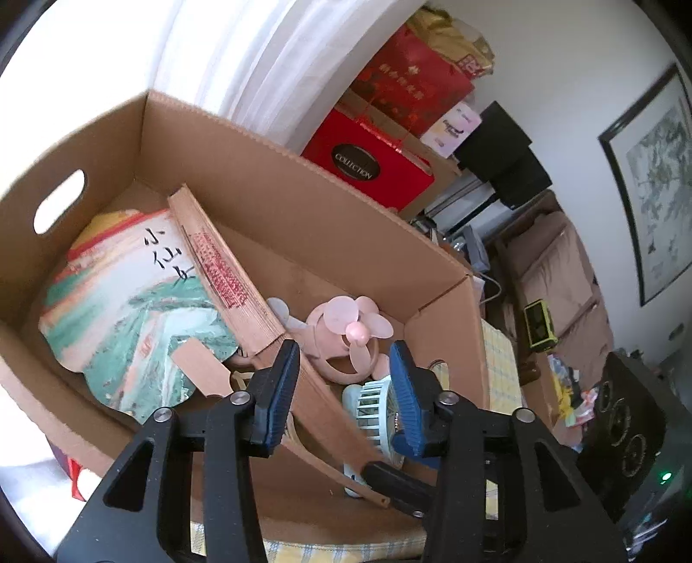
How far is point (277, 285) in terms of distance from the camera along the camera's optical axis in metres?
0.26

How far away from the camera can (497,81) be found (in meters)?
0.63

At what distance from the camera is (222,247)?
206 millimetres

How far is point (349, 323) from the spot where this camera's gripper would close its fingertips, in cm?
10.3

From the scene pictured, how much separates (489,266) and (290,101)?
1053 millimetres

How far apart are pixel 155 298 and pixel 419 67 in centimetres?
62.4

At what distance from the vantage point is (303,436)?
0.18m

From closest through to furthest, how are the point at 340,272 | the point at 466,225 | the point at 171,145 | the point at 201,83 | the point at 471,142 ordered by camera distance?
1. the point at 201,83
2. the point at 171,145
3. the point at 340,272
4. the point at 471,142
5. the point at 466,225

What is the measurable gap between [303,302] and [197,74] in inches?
9.41

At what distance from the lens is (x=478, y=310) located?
9.08 inches

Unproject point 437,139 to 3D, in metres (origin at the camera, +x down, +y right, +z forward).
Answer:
(-0.357, 0.241, 0.587)

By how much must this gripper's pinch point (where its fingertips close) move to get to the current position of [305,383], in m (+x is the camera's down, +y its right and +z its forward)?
(0.037, -0.026, 0.044)

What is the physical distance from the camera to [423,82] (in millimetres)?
455

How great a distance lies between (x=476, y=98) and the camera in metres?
0.71

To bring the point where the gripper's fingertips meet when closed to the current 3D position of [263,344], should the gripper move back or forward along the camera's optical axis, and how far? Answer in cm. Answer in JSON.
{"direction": "forward", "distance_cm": 5.3}

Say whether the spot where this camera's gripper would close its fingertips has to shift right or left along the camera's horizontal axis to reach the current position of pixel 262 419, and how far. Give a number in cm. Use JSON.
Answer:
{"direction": "left", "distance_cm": 2.4}

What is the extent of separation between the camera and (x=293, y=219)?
0.24 meters

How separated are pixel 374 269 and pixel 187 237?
7.08 inches

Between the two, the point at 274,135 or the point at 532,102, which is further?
the point at 532,102

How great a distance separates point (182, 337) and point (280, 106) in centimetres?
20.2

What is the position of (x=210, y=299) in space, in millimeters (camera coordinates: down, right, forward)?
(16, -104, 191)

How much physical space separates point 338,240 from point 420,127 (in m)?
0.48

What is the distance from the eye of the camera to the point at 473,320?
222mm

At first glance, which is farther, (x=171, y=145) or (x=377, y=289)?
(x=377, y=289)

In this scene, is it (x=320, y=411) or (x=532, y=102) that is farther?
(x=532, y=102)

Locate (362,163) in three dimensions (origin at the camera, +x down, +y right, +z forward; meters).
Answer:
(-0.247, 0.040, 0.532)

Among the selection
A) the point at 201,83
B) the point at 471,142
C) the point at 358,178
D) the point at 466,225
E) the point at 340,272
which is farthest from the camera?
the point at 466,225
